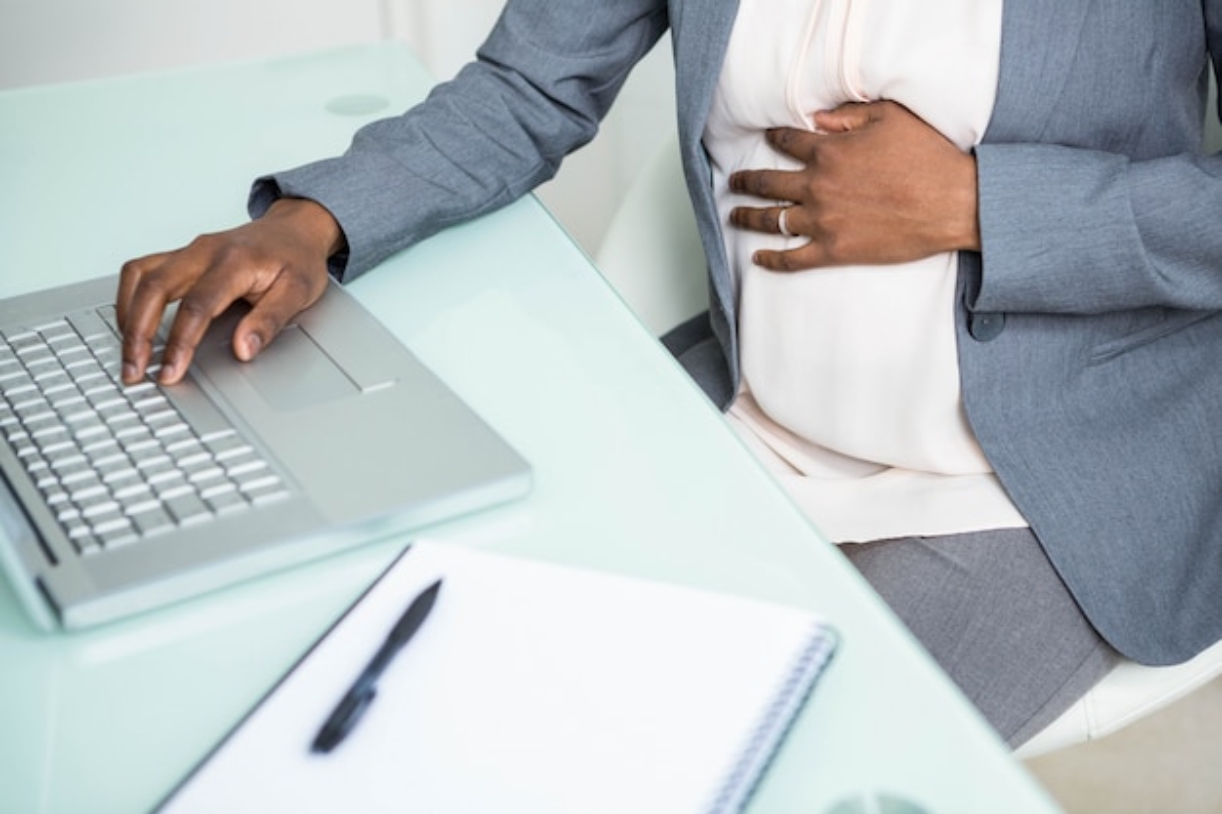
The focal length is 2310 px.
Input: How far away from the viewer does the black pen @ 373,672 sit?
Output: Approximately 1.344m.
